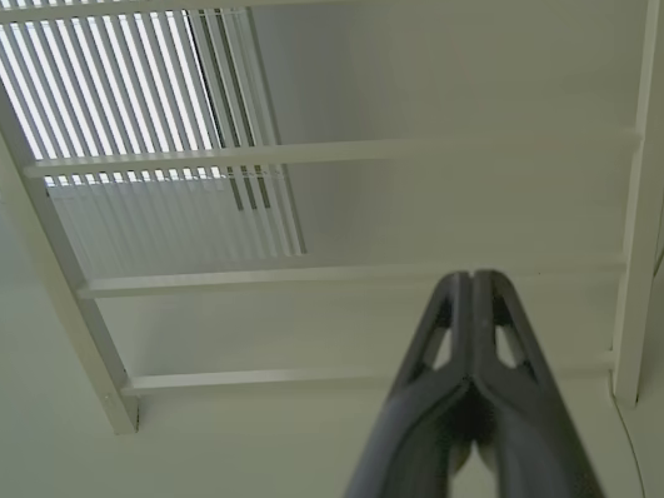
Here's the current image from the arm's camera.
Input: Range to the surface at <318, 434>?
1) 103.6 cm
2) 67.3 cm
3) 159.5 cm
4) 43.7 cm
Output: 1
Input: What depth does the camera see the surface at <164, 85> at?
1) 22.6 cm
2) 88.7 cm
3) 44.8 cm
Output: 2
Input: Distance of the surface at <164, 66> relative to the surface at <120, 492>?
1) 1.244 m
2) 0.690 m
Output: 2
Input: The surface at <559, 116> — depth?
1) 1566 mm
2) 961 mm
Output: 2
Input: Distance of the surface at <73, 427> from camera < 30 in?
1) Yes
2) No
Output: 2
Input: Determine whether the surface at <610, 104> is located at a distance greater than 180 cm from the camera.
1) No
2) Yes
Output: 1
